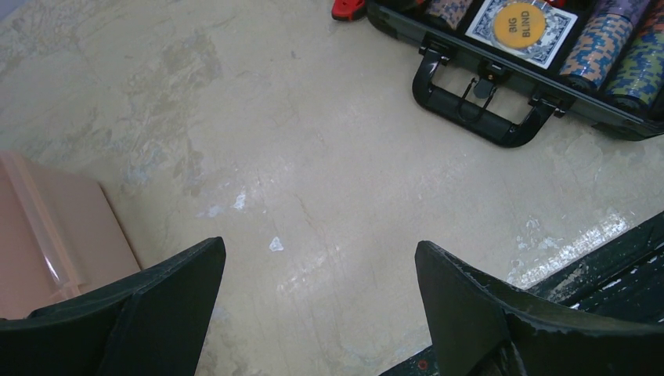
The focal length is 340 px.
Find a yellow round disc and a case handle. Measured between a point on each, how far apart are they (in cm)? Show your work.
Yellow round disc: pixel (519, 23), depth ≈ 32.9 cm
Case handle: pixel (506, 133), depth ≈ 34.5 cm
Gap across the image ≈ 10.6 cm
Depth gap = 34.5 - 32.9 = 1.6 cm
Total distance = sqrt(gap across the image^2 + depth gap^2) = sqrt(10.6^2 + 1.6^2) = 10.7 cm
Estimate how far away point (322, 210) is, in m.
0.394
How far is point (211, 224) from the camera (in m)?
0.417
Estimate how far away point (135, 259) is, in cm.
41.8
